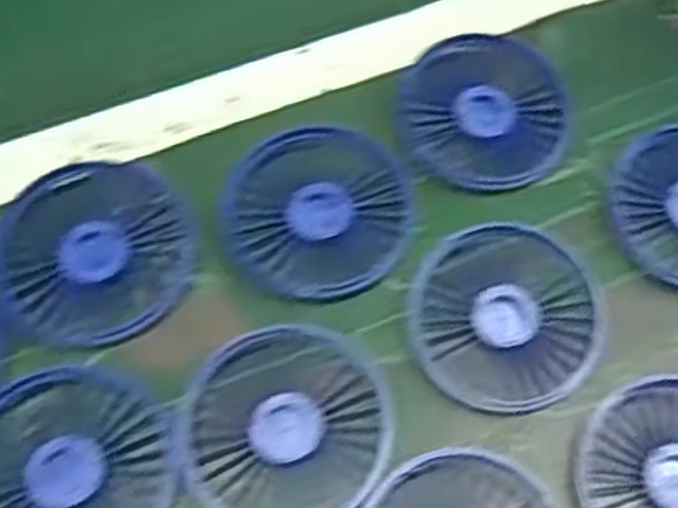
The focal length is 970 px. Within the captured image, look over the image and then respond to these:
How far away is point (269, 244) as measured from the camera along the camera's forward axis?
0.460m

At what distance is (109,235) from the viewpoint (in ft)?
1.529

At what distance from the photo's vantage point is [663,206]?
469 millimetres

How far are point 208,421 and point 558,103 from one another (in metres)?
0.238

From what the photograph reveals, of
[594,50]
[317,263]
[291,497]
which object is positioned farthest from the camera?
[594,50]

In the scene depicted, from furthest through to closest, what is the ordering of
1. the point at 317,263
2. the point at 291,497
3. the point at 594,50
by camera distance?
the point at 594,50 > the point at 317,263 > the point at 291,497

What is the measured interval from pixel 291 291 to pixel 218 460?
8.2 centimetres

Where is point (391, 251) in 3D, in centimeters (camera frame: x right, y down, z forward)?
(2.5, -0.1, 46.0)

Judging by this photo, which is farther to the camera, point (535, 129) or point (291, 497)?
point (535, 129)

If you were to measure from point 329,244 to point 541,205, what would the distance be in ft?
0.368

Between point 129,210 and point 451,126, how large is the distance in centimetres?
16.2

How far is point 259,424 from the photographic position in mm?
421

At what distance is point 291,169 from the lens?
1.562 ft

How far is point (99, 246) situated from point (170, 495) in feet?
0.400

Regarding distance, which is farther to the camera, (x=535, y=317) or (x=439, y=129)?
(x=439, y=129)

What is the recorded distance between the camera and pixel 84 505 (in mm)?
412

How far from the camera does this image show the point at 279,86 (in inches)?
20.56

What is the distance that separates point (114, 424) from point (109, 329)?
0.049 metres

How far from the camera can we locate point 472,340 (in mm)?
441

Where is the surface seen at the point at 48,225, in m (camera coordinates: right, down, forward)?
(-0.132, -0.013, 0.464)

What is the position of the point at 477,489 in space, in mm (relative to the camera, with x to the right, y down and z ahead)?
(59, 100, 409)

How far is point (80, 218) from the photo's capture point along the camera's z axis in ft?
1.535

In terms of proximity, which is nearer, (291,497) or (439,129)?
(291,497)
